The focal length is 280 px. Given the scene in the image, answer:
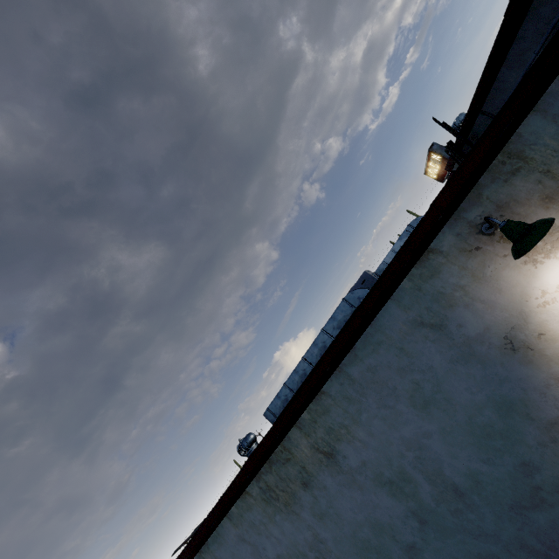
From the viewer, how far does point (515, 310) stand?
10.4ft

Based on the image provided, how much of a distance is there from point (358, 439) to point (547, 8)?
21.4 feet

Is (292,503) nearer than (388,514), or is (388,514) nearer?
(388,514)

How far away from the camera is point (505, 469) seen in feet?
10.8

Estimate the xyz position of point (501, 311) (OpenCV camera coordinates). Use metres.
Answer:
(2.55, 0.37, 3.21)

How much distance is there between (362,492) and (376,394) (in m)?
1.51

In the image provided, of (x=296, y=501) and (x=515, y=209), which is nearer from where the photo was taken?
(x=515, y=209)

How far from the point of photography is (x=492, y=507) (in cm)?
338

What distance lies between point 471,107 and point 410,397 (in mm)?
6953

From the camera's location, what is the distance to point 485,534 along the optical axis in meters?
3.43

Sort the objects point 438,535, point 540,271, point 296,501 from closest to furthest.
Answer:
point 540,271
point 438,535
point 296,501

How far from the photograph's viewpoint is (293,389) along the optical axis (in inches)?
307

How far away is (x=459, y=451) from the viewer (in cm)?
349

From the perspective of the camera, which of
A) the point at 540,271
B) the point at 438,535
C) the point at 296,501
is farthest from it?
the point at 296,501

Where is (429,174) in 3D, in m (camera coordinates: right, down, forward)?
(11.01, -7.74, 20.55)

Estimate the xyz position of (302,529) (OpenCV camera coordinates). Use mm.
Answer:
(373, 4029, 4500)

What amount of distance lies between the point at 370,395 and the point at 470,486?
4.97ft

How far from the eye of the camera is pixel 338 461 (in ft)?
13.7

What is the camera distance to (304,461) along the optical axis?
4.41 m

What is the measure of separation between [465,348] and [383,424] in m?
1.50

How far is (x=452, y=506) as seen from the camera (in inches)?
140

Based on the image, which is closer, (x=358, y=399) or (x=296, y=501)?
(x=358, y=399)

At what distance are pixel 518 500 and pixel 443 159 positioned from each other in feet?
58.4
